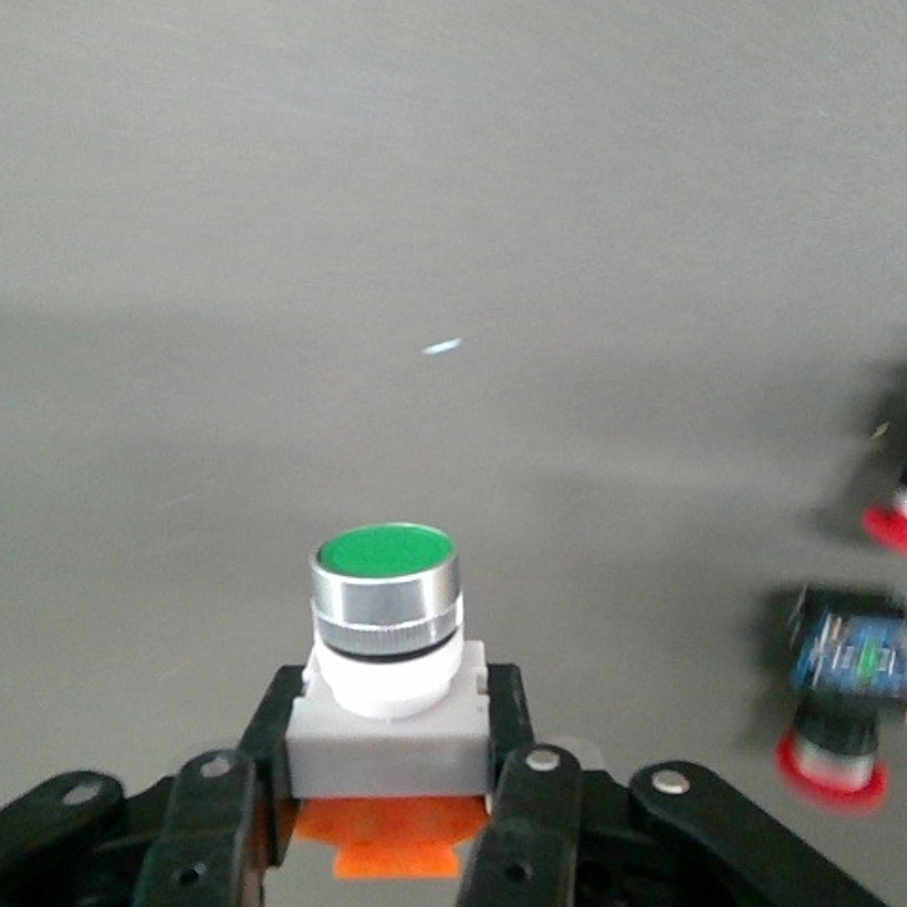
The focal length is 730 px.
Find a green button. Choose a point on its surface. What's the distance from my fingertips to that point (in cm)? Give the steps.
Where the fingertips would meet: pixel (400, 738), depth ≈ 16.4 cm
Green button: pixel (392, 548), depth ≈ 13.1 cm
Ahead = object depth - fingertip depth = 13.1 - 16.4 = -3.3 cm
Right of the fingertips ≈ 0.1 cm
Down from the fingertips ≈ -4.7 cm
Straight-line distance = √(ahead² + right² + down²) = √((-3.3)² + 0.1² + (-4.7)²) = 5.7 cm
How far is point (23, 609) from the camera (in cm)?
33.7
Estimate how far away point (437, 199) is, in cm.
24.7
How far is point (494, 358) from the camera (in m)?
0.263
